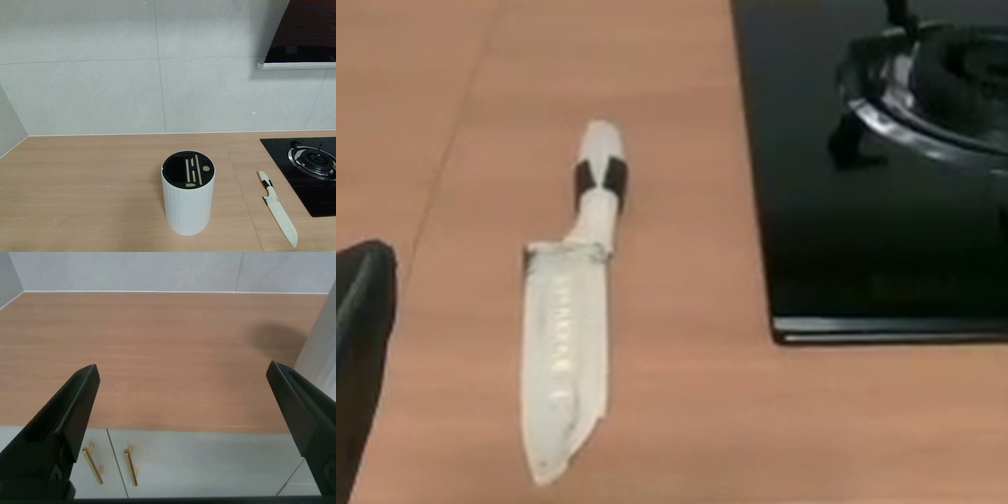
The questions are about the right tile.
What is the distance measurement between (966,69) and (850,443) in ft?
1.041

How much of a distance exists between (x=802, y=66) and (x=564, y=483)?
37.4cm

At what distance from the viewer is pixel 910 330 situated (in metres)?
0.457

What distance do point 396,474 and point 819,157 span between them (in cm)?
31.2

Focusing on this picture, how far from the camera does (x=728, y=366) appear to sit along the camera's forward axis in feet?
1.450

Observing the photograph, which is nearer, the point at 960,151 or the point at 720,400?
the point at 720,400

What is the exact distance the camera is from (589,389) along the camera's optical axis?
0.421 m

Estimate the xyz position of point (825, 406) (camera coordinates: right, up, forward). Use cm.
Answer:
(6.9, -7.1, 42.3)

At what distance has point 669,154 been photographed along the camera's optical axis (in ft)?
1.902

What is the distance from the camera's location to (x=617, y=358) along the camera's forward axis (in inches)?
17.56

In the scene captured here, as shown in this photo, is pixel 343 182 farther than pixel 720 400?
Yes

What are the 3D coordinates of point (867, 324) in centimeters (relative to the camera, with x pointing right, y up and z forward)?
(9.6, -3.6, 46.0)

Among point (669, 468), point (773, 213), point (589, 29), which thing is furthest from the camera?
point (589, 29)

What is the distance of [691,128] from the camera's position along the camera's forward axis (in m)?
0.599

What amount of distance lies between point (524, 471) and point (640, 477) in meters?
0.050

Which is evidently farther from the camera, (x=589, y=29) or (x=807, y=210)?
(x=589, y=29)

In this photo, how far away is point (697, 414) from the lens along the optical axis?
0.420 m

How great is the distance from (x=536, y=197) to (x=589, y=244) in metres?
0.077

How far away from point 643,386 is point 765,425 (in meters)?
0.060

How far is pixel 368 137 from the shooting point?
603 mm

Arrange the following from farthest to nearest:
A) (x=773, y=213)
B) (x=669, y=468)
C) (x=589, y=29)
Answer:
(x=589, y=29)
(x=773, y=213)
(x=669, y=468)

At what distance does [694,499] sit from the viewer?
385 millimetres

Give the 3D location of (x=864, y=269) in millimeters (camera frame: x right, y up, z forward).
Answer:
(101, -10, 490)
